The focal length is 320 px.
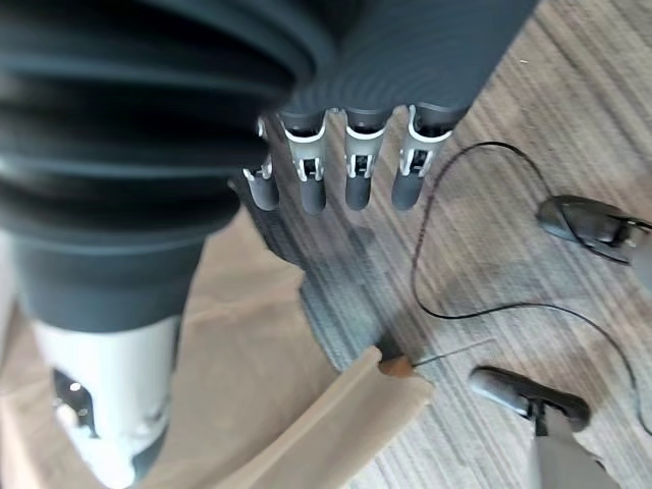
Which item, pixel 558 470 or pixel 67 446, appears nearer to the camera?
pixel 67 446

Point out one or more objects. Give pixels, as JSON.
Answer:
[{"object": "bed skirt", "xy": [255, 358]}]

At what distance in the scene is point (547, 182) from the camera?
53.2 centimetres

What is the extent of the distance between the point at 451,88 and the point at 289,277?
1.400ft

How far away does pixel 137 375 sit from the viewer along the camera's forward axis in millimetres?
69

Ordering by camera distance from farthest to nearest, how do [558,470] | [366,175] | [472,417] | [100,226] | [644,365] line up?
[472,417] → [644,365] → [558,470] → [366,175] → [100,226]

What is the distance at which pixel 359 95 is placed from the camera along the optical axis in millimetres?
82

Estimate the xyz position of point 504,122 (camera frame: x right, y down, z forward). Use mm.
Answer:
(330, -235, 551)

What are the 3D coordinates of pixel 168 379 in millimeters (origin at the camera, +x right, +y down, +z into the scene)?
(-34, 29, 77)

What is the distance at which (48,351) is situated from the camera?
65mm

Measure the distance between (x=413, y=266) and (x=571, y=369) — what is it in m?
0.31

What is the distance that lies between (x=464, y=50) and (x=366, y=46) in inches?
0.94

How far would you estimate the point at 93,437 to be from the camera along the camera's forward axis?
71mm

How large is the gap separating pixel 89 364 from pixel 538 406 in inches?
26.67

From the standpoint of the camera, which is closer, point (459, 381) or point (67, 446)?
point (67, 446)

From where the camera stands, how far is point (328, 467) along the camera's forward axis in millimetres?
411

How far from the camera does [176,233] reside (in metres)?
0.06

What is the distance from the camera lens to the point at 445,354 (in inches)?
25.90
